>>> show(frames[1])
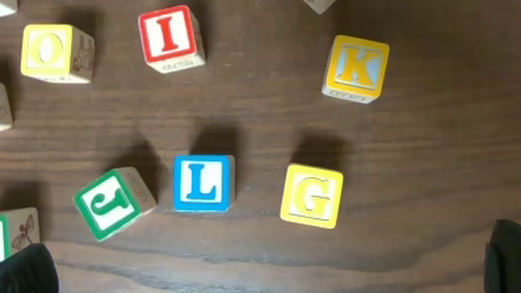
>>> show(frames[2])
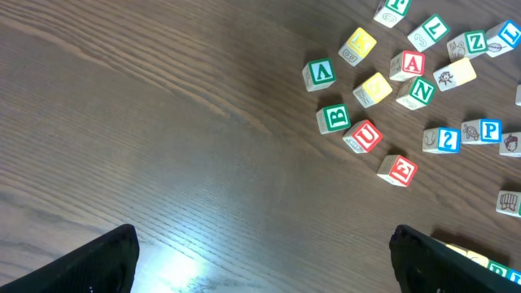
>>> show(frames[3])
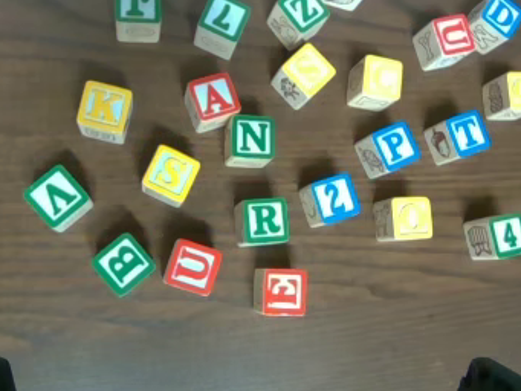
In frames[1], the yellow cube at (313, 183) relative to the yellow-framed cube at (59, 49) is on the right.
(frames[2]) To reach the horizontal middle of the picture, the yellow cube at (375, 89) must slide left.
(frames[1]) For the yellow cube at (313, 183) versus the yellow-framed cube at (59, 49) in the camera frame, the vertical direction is down.
